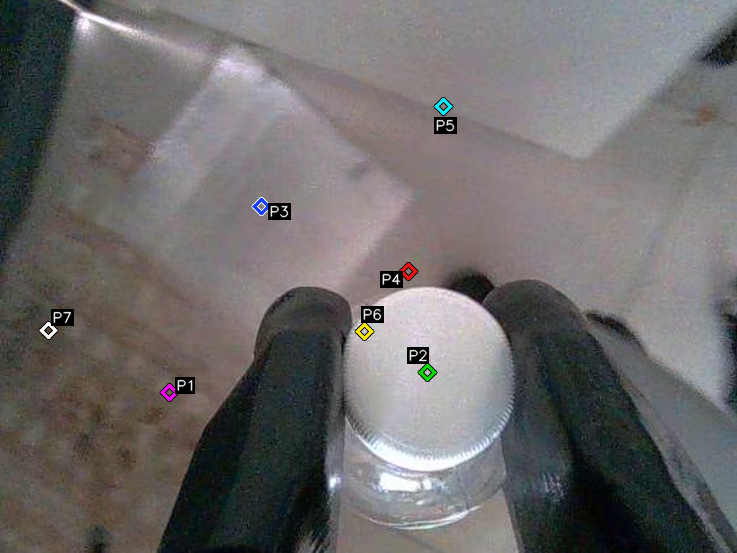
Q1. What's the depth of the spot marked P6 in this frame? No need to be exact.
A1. Approx. 86 mm.

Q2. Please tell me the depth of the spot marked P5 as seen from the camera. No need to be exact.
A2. Approx. 590 mm.

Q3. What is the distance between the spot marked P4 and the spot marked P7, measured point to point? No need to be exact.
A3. Approx. 547 mm.

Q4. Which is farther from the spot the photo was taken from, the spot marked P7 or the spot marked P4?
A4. The spot marked P7.

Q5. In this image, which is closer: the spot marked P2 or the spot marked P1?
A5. The spot marked P2.

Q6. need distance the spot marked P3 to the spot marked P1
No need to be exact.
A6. Approx. 279 mm.

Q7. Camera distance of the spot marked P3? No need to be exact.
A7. Approx. 673 mm.

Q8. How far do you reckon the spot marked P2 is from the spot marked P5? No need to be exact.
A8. Approx. 554 mm.

